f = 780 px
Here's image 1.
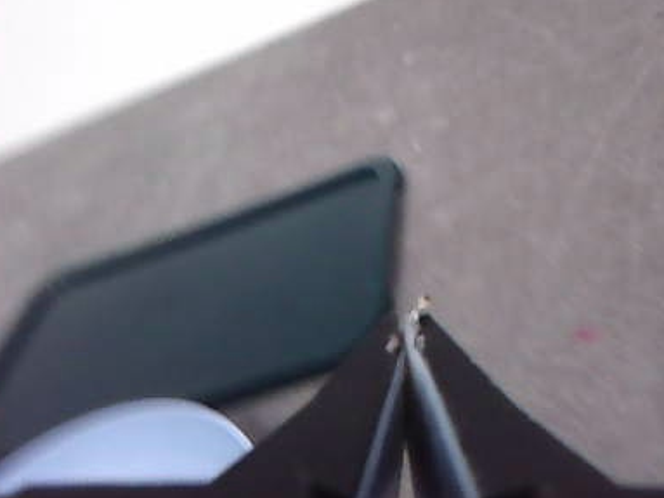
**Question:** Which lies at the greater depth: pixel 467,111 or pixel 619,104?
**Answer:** Pixel 467,111.

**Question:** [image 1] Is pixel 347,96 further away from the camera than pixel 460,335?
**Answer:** Yes.

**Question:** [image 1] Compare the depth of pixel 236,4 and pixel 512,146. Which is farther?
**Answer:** Pixel 236,4.

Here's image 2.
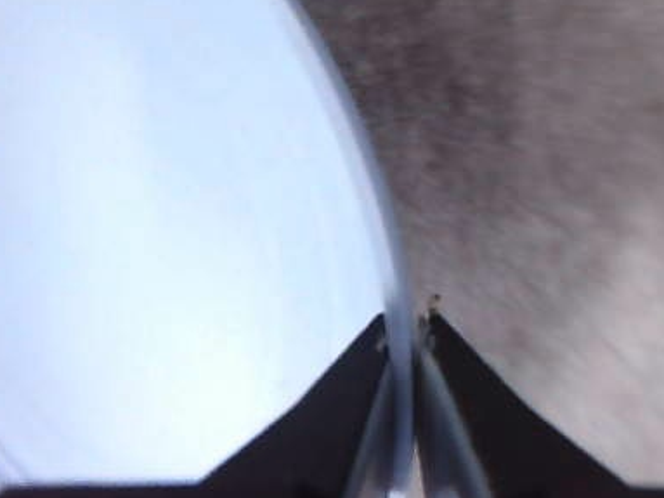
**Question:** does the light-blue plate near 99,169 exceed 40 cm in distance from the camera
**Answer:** No.

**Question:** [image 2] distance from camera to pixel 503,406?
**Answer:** 9.7 cm.

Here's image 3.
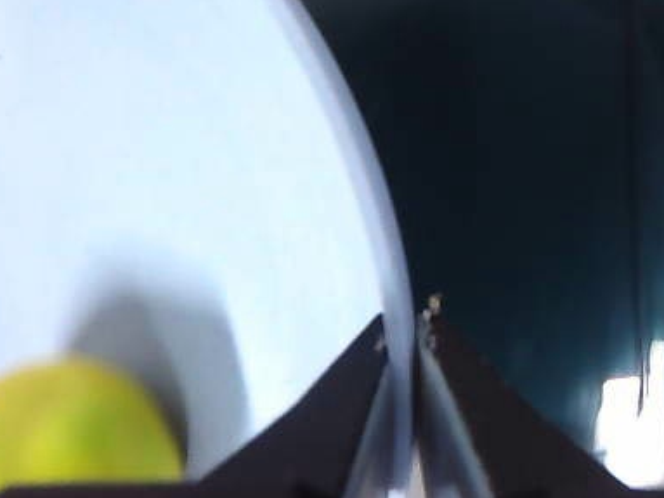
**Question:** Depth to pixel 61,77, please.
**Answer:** 17.9 cm.

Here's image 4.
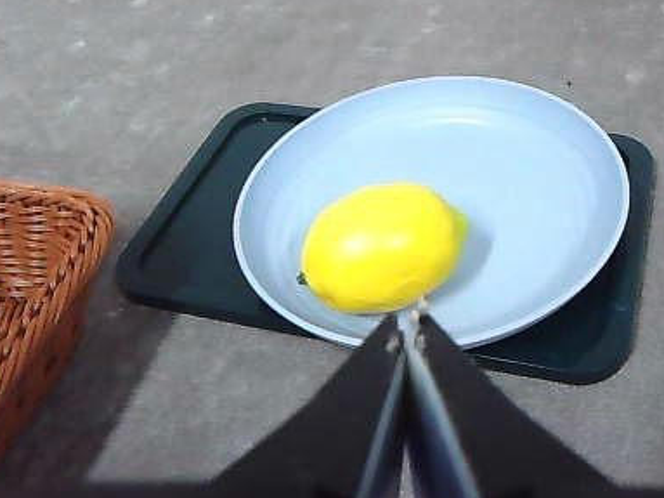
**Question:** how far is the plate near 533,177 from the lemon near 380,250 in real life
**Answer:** 11.8 cm.

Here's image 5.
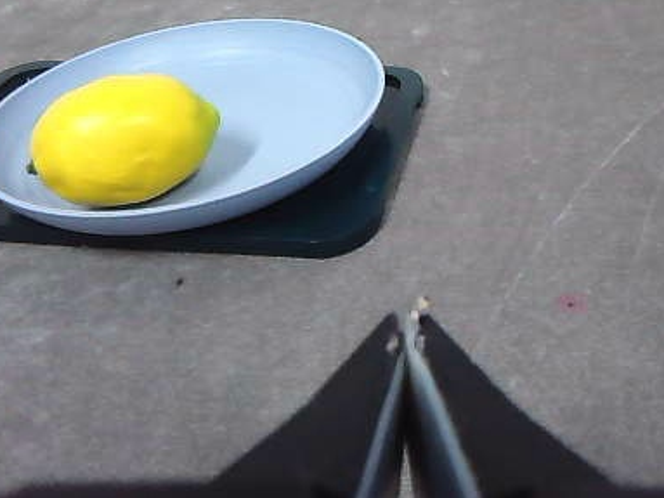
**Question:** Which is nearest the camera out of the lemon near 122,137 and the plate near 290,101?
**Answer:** The lemon.

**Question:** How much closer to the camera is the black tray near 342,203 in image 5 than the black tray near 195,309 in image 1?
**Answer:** 8.5 cm.

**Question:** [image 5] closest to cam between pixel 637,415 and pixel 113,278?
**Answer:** Pixel 637,415.

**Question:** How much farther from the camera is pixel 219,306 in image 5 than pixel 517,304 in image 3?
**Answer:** 10.8 cm.

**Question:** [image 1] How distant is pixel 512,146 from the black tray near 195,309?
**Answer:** 19.3 cm.

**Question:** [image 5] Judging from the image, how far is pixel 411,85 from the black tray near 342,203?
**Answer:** 11.3 cm.

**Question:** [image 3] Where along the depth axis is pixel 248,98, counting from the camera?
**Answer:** 14.8 cm.

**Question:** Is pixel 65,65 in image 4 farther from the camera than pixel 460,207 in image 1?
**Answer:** Yes.

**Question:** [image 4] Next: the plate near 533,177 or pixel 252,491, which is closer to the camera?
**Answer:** Pixel 252,491.

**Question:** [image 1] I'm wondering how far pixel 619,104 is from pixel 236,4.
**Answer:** 48.4 cm.

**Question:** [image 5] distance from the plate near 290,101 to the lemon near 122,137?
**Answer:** 11.3 cm.

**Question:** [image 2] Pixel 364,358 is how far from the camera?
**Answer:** 11.2 cm.

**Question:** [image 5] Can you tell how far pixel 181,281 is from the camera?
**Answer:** 33.6 cm.

